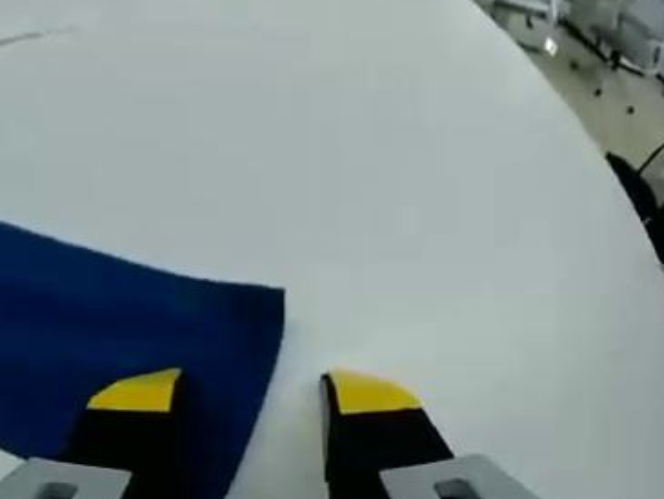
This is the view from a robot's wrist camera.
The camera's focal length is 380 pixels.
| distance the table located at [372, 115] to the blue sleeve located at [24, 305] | 8 inches |
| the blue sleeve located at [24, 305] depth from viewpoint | 5 inches |
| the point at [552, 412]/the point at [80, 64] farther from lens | the point at [80, 64] |
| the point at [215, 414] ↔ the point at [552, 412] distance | 5 inches |
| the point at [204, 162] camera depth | 7 inches |
